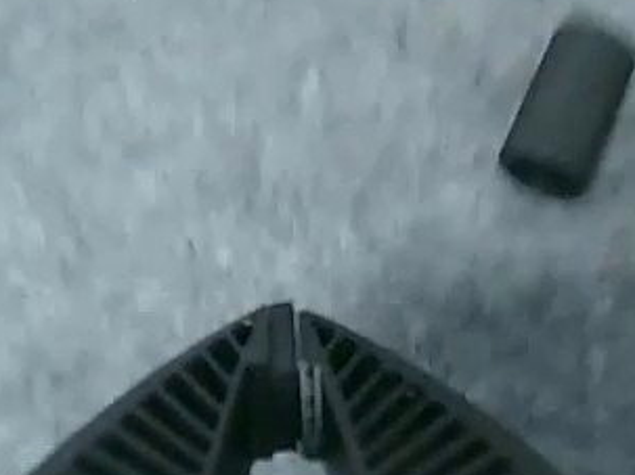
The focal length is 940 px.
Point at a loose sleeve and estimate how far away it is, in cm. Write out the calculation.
Pixel: (566, 107)
Edge pixels: (536, 189), (603, 26)
Span in pixels = √((603 − 536)² + (189 − 26)²) = 176 px
True span ≈ 3.5 cm
Depth = focal length × true span ÷ span in pixels = 940 × 3.5 ÷ 176 = 18.7 cm
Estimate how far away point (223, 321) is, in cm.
18.3
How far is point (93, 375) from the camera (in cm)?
18.0
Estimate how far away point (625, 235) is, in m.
0.185
